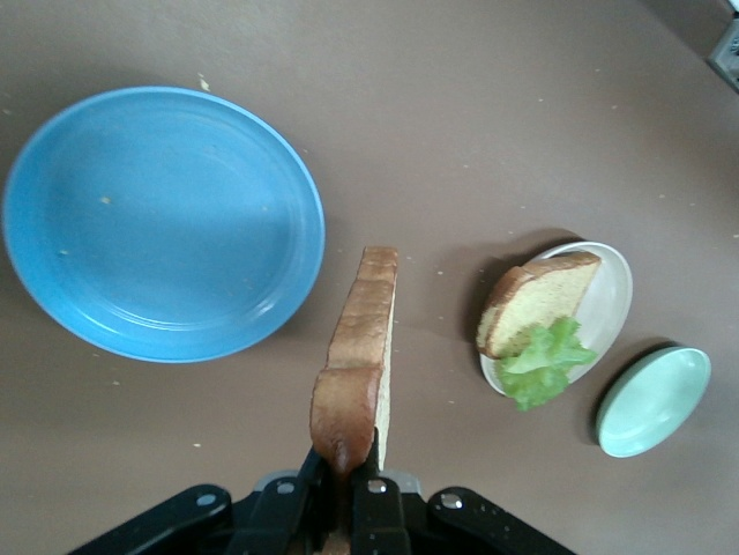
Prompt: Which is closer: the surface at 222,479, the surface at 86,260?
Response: The surface at 86,260.

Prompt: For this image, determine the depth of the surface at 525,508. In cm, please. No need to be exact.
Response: 69 cm.

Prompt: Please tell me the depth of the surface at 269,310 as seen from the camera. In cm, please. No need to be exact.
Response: 36 cm.

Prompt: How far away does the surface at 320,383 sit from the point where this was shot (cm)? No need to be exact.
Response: 13 cm.

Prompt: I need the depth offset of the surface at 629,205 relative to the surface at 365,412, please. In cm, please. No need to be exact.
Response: 35 cm.

